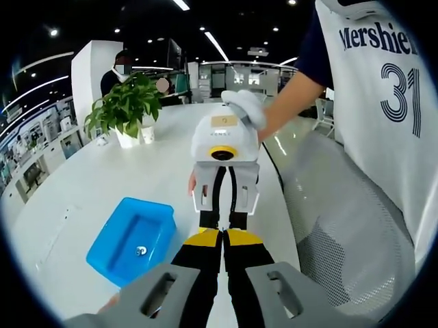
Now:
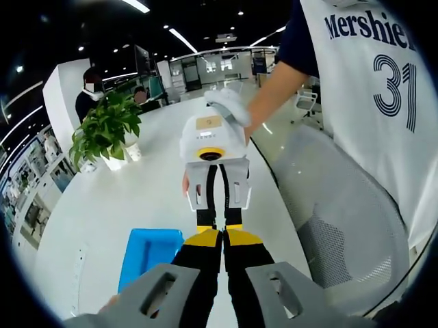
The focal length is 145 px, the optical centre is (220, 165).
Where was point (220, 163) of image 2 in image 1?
moved
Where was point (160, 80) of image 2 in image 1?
[187, 78]
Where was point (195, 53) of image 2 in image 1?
[226, 61]
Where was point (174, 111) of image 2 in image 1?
[195, 110]
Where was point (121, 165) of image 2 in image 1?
[133, 144]
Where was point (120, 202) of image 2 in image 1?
[122, 175]
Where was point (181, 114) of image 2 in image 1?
[201, 114]
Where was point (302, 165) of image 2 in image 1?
[310, 172]
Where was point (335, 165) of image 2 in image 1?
[343, 173]
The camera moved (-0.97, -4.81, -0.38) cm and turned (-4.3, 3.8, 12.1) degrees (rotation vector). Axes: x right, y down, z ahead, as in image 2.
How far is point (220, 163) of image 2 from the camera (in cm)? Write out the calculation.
Match in image 1: it moved, so can't triangulate
Depth by eye ~ 18.9 cm
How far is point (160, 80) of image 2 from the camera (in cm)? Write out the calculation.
Match in image 1: (187, 78)
Lens distortion: too large to triangulate
Depth by eye ~ 141.5 cm
